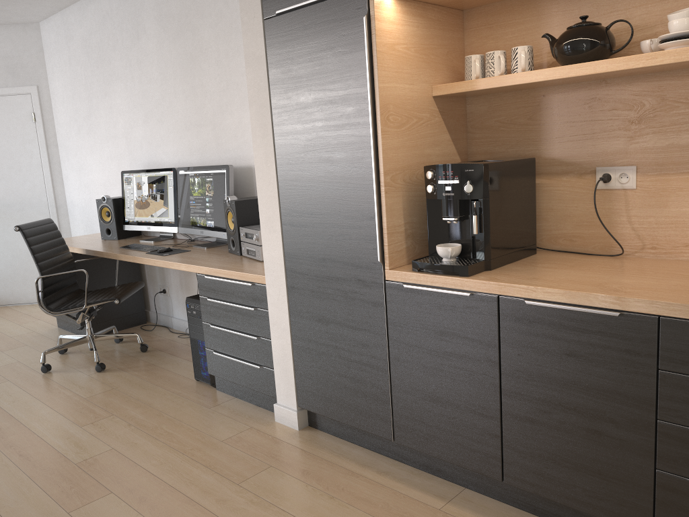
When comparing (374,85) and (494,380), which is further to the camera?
(374,85)

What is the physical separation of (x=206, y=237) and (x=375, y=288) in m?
2.17

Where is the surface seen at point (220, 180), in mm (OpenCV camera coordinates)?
(-784, -495, 3767)

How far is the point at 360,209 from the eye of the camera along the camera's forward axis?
7.81ft

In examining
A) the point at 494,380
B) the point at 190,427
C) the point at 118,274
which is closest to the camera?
the point at 494,380

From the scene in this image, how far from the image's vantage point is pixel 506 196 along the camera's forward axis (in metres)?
2.23

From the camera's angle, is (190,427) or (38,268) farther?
(38,268)

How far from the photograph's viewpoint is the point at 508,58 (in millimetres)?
2464

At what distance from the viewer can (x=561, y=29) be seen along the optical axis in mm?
2295

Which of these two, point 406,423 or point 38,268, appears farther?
point 38,268

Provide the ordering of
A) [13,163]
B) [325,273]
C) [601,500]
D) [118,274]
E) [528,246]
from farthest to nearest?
[13,163]
[118,274]
[325,273]
[528,246]
[601,500]

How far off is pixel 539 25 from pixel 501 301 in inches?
45.0

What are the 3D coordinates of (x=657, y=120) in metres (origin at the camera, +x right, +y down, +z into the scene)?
(1.11, -0.49, 2.12)

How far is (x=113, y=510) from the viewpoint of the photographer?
233 centimetres

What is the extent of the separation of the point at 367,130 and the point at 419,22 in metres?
0.49

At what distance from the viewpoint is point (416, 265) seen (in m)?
2.26

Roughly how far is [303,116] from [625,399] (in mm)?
1612

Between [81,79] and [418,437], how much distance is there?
4471 mm

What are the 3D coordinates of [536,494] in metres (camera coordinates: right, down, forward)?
(0.66, 0.81, 2.04)

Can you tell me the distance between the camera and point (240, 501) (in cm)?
234

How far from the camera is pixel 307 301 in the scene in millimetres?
2703

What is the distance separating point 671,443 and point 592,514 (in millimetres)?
386

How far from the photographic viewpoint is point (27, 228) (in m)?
3.91
